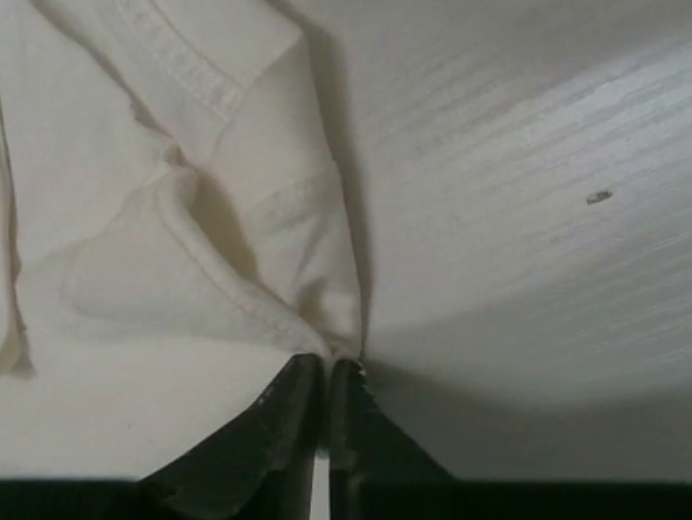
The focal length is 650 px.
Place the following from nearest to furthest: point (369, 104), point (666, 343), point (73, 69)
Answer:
point (666, 343) < point (369, 104) < point (73, 69)

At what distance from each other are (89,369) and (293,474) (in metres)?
0.146

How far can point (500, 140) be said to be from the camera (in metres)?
0.118

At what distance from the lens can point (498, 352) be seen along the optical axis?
0.408 ft

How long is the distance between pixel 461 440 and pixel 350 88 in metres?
0.077

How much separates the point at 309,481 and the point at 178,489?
0.065 meters

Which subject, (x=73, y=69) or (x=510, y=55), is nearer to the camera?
(x=510, y=55)

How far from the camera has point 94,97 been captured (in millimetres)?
191

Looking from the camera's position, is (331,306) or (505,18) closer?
(505,18)

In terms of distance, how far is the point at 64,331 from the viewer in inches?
8.67

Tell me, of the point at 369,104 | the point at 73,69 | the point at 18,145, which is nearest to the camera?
the point at 369,104

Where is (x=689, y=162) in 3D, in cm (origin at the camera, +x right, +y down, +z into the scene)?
(5.3, -1.5, 10.0)

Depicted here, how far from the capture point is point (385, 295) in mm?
139

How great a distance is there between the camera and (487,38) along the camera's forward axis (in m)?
0.117

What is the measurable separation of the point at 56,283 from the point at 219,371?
0.078 m

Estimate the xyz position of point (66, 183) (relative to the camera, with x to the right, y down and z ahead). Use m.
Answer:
(-0.089, -0.024, 0.207)

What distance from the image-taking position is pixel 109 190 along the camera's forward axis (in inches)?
7.55

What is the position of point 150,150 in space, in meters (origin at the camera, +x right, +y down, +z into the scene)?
(-0.053, -0.029, 0.176)

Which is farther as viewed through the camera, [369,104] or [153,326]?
[153,326]

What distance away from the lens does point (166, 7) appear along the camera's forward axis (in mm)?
164

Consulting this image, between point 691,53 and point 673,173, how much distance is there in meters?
0.018

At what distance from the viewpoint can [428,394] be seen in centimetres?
13.6

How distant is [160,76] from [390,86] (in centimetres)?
7.0
